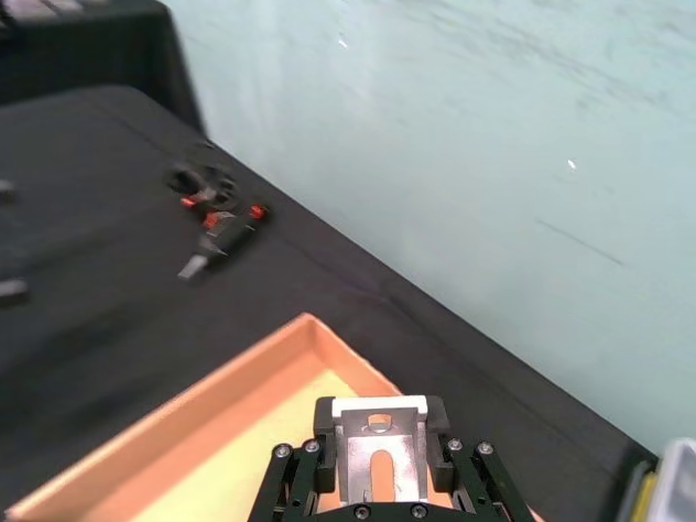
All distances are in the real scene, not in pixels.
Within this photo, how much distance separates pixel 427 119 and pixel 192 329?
46.1 cm

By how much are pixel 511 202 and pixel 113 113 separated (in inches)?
22.29

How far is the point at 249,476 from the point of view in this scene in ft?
0.906

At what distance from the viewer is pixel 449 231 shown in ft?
2.328

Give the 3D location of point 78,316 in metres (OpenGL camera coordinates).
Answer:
(-0.221, -0.046, -0.353)

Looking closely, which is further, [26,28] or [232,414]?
[26,28]

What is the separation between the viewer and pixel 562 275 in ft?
1.952

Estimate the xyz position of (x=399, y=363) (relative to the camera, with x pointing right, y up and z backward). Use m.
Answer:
(0.041, -0.083, -0.347)

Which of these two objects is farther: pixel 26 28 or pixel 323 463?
pixel 26 28

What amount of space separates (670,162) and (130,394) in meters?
0.546

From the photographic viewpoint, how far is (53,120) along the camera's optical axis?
573 millimetres

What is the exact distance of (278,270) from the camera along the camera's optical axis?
411 millimetres

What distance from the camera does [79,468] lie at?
0.235 metres

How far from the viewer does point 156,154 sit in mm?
533

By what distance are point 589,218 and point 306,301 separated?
0.375 meters

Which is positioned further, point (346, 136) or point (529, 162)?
point (346, 136)

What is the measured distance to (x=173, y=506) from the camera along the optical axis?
26.0cm
